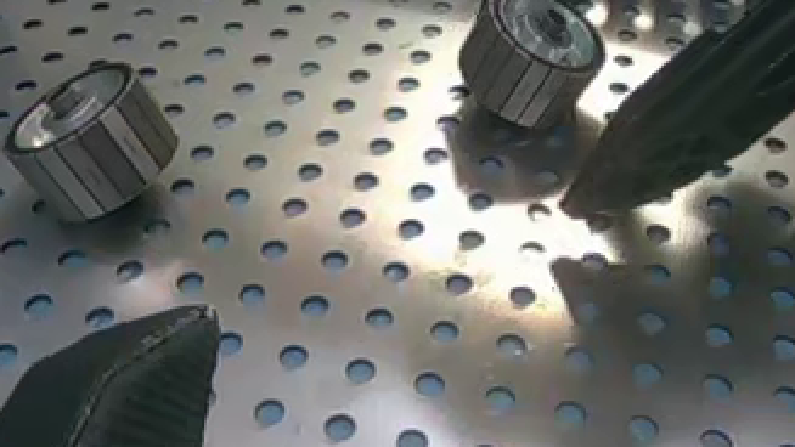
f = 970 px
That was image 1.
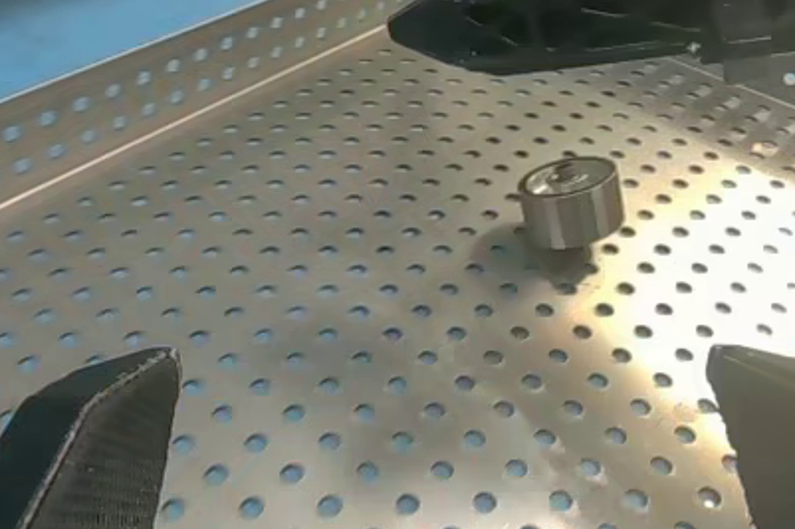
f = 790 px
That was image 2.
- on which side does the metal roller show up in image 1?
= left
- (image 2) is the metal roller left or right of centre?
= right
